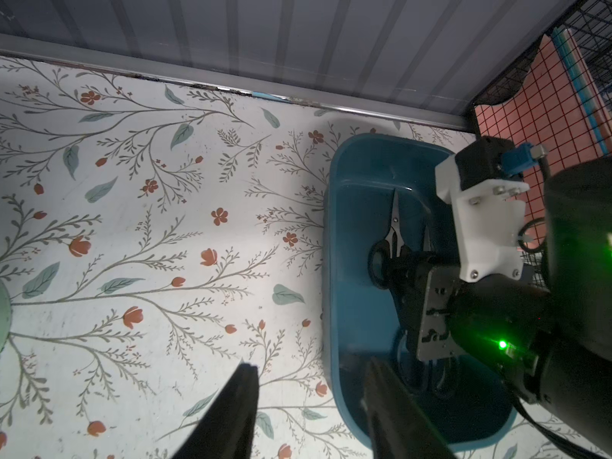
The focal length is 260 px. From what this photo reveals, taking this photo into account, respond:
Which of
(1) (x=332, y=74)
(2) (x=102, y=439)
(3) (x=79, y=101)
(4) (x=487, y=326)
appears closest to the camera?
(4) (x=487, y=326)

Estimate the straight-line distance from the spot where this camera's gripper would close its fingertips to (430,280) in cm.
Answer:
11.2

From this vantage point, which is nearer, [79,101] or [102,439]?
[102,439]

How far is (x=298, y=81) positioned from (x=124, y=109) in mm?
207

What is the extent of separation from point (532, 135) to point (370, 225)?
219 millimetres

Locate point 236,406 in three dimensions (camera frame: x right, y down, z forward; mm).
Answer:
(-19, 46, 72)

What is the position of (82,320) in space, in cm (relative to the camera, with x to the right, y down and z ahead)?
(-17.9, 6.8, 20.8)

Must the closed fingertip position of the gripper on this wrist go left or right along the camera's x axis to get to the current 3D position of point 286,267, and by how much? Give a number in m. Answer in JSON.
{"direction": "left", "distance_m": 0.020}

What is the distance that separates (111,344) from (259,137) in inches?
8.95

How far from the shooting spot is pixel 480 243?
0.170 m

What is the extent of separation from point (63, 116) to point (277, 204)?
0.218 m

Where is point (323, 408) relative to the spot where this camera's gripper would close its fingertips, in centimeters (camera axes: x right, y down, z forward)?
(1.4, 9.8, 13.3)

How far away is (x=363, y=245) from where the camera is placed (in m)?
0.280

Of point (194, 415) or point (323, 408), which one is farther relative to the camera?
point (323, 408)

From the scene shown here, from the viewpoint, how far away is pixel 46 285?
0.687 ft

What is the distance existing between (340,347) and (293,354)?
46 millimetres

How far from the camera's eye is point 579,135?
0.255 metres

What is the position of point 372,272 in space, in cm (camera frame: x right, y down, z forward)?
(6.9, 4.2, 26.8)

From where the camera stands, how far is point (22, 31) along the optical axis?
0.920 feet

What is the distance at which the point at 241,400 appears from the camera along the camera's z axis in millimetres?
75

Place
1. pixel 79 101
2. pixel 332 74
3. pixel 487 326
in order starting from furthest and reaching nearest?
pixel 332 74
pixel 79 101
pixel 487 326

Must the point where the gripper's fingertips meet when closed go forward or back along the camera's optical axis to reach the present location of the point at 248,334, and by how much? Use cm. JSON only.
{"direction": "forward", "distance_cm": 13.7}

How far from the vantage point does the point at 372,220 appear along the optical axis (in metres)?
0.290

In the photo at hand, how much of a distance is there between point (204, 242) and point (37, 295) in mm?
128

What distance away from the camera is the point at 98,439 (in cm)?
19.0

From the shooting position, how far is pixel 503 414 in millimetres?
209
